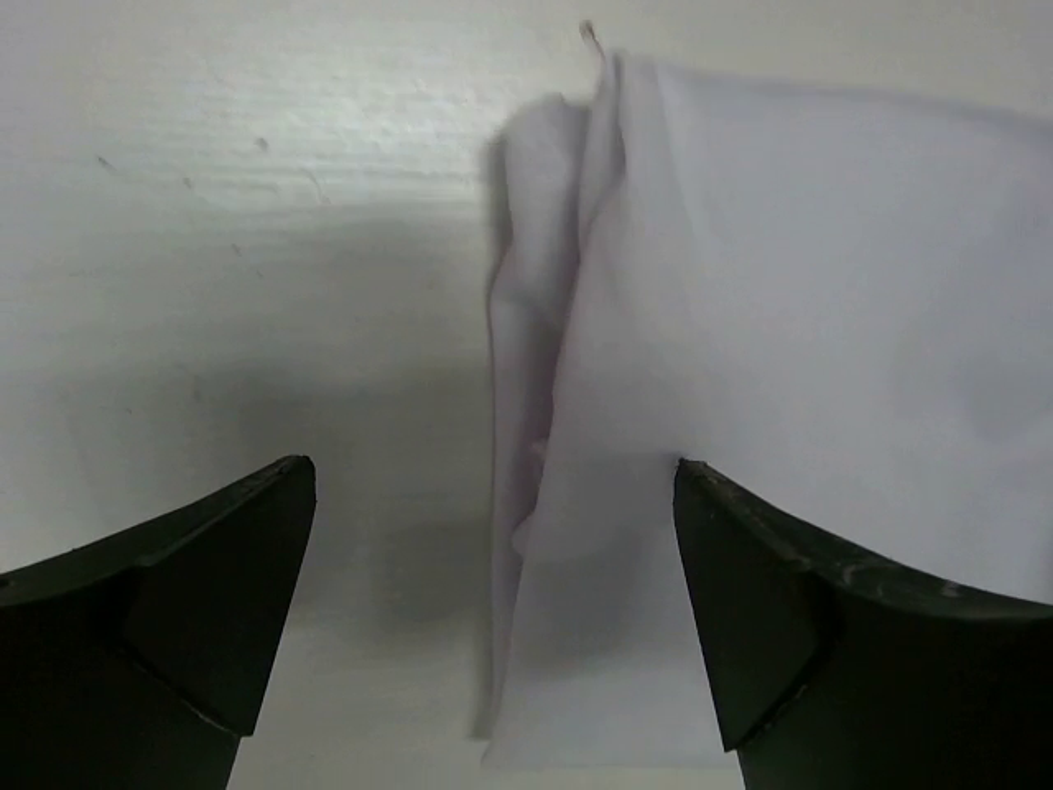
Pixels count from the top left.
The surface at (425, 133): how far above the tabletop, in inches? About 0.0 in.
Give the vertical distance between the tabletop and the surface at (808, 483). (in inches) About 0.6 in.
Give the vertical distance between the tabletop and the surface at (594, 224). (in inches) About 0.9 in.
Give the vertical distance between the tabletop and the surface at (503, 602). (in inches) About 0.0 in.
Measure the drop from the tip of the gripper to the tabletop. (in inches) About 1.7 in.
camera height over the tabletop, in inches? About 7.1 in.
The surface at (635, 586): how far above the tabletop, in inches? About 1.1 in.
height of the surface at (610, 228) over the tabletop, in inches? About 1.0 in.
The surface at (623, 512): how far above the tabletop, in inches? About 1.2 in.
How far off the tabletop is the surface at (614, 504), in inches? About 1.2 in.
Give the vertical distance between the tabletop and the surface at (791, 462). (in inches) About 0.7 in.
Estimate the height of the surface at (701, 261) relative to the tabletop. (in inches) About 0.8 in.
